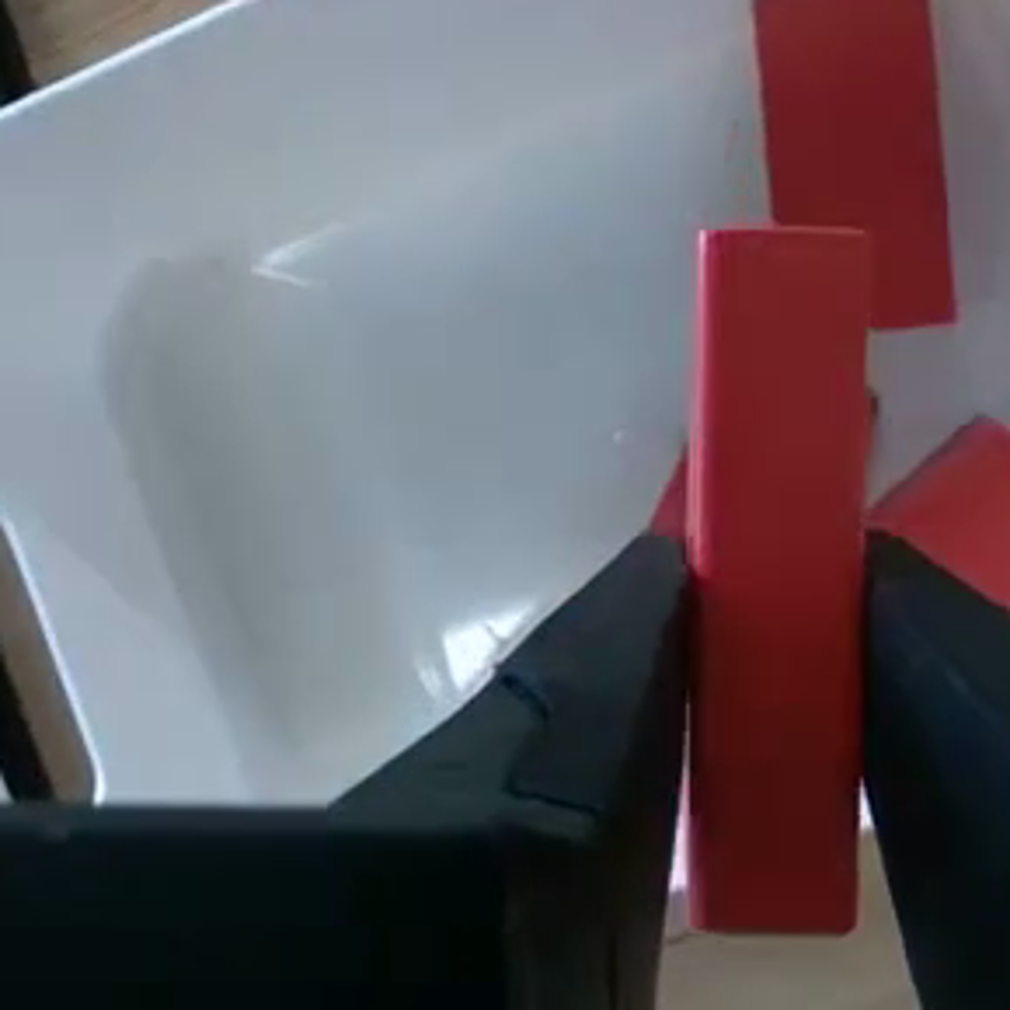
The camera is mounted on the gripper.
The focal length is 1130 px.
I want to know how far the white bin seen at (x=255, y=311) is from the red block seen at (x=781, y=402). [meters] 0.164 m
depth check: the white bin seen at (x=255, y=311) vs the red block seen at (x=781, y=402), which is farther The white bin
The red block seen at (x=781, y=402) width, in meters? 0.013 m
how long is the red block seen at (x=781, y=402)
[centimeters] 5.9 cm
